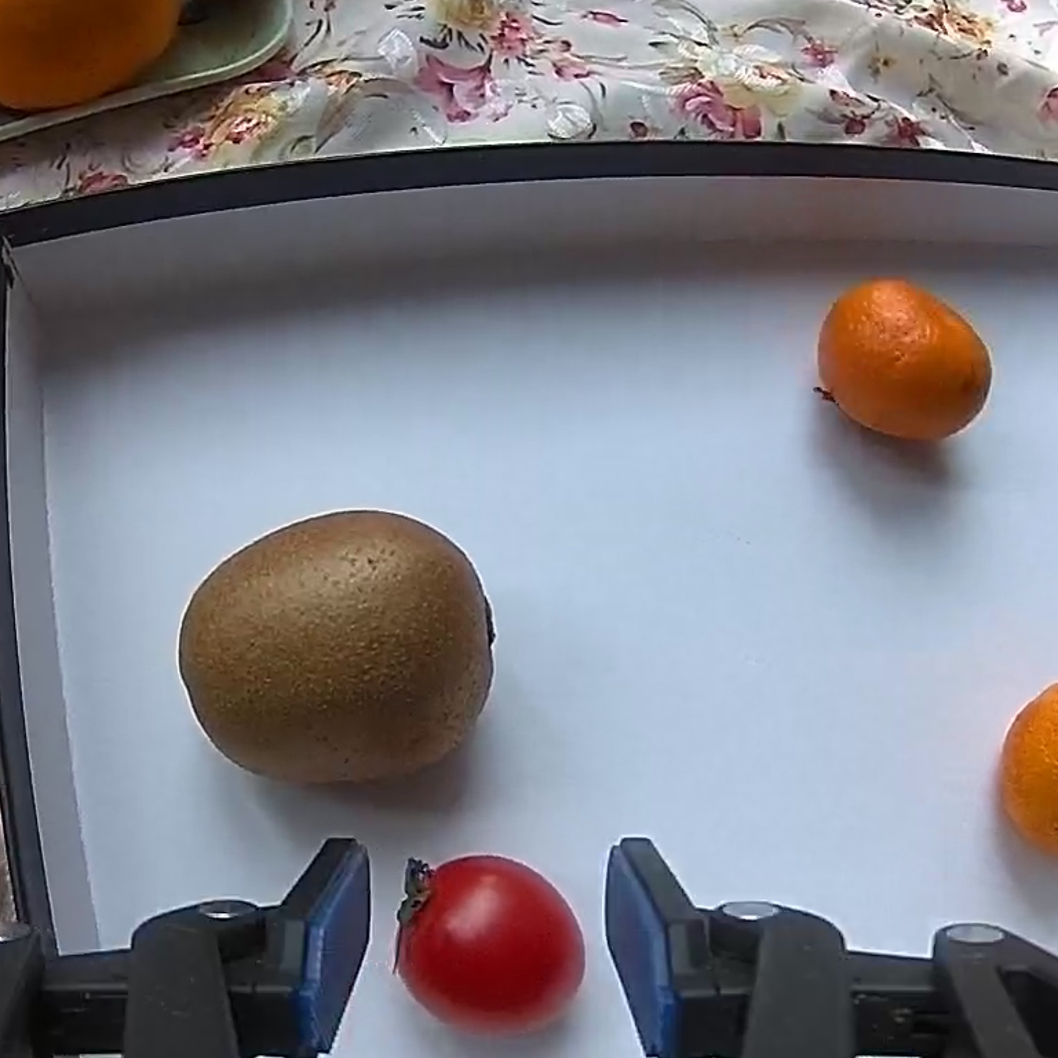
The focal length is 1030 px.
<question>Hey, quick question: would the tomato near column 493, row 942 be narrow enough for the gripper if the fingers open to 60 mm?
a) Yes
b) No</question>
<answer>a</answer>
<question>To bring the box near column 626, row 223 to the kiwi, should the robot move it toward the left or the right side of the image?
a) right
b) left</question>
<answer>b</answer>
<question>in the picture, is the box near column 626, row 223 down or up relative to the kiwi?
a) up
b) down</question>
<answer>a</answer>
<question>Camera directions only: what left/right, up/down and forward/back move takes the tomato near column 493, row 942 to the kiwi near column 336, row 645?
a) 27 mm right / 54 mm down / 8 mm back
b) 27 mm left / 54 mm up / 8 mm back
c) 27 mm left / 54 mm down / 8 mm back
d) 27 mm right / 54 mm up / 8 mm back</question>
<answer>b</answer>
